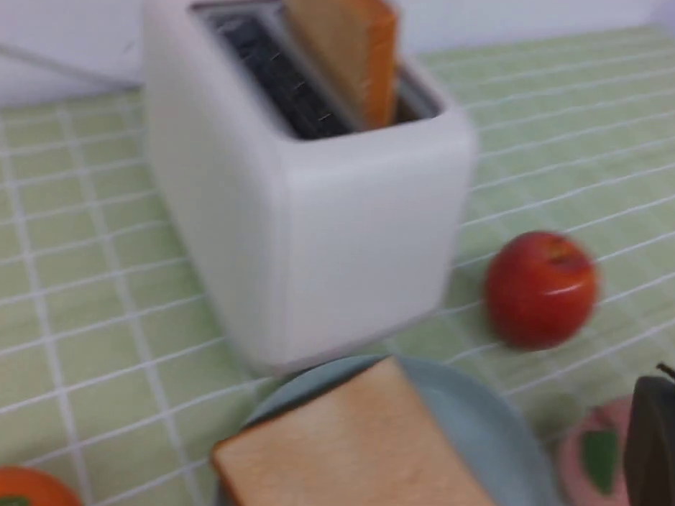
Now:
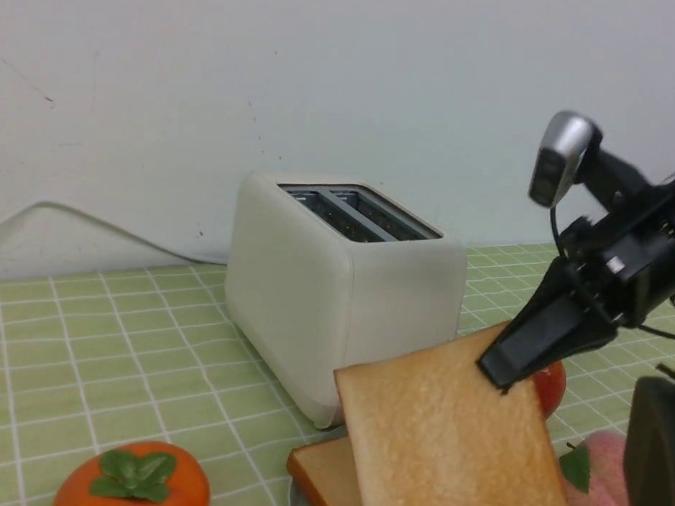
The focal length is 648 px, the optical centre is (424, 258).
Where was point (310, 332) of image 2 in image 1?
[242, 263]
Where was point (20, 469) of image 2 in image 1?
out of view
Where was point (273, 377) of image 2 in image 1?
[216, 284]
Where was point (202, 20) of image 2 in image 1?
out of view
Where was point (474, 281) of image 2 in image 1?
[494, 104]
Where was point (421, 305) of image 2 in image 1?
[403, 221]
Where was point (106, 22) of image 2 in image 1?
out of view
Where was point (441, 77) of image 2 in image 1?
out of view
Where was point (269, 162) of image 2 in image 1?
out of view
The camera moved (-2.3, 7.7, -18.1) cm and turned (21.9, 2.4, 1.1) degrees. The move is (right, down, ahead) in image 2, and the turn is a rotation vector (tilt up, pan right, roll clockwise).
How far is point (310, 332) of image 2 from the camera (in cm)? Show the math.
Match in image 1: (242, 263)
Lens distortion: small
Corrected for the turn = (242, 263) rotated by (-21.9, -2.4, -1.1) degrees = (198, 531)
Shift in y = 531 - 332 = 199 px
Pixels from centre = 531 - 258 = 273 px
Depth = (focal length * move down - pixels from centre * move ahead) / shift = (648 * 7.7 - 273 * (-18.1)) / 199 = (4989.6 - (-4941.3)) / 199 = 9930.9 / 199 = 49.9 cm
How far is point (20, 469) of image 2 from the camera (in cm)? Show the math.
Match in image 1: out of view, so can't triangulate
Estimated depth ~ 41.8 cm
